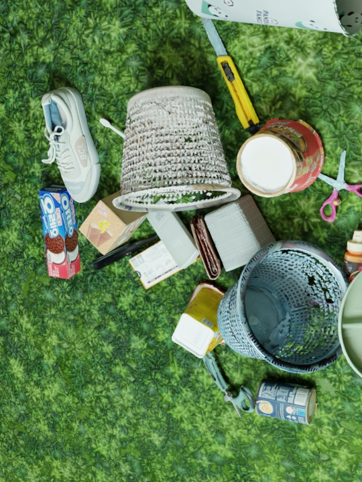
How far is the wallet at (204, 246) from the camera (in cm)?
119.9
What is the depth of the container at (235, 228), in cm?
116.6
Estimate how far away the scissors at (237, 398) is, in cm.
129.4
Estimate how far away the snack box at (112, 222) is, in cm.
127.6
